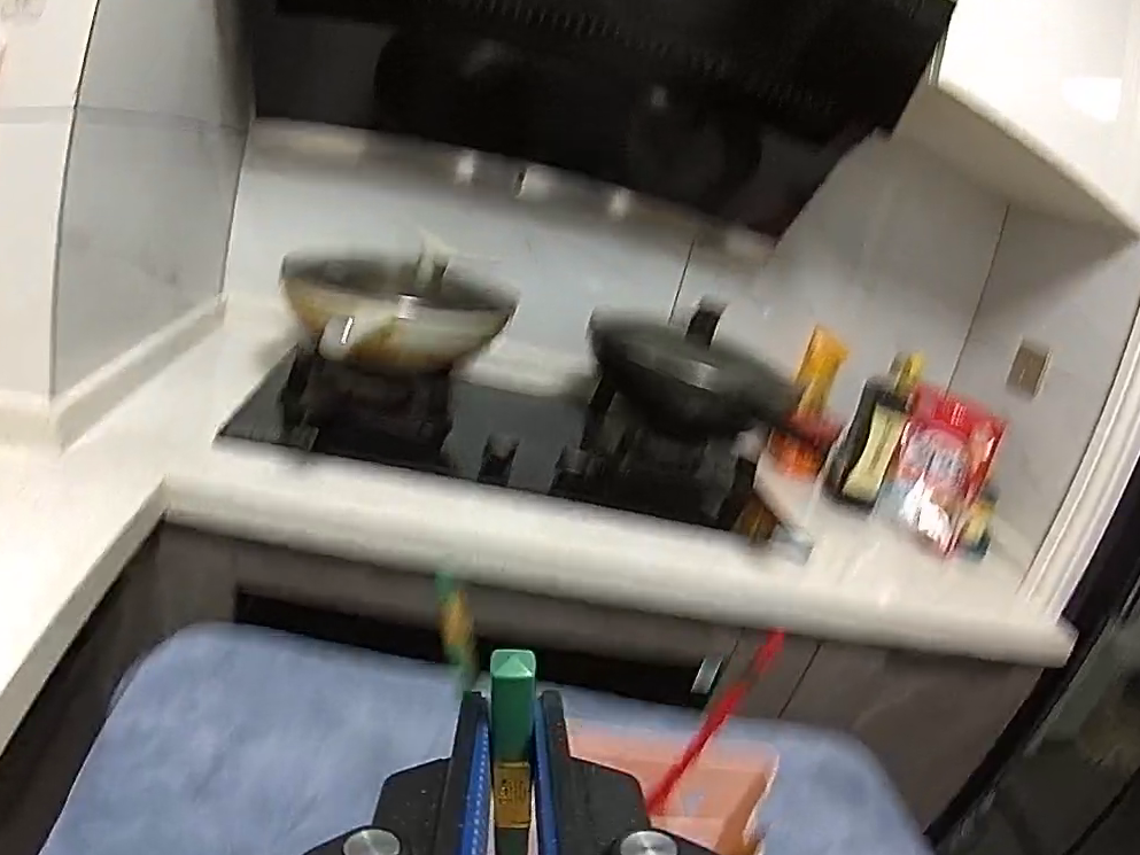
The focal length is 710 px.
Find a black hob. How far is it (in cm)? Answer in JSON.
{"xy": [568, 448], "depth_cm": 99.3}
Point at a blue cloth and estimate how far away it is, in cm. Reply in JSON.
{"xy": [243, 743], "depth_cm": 47.5}
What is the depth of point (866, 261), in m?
1.159
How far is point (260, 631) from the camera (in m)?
0.770
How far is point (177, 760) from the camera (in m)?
0.442
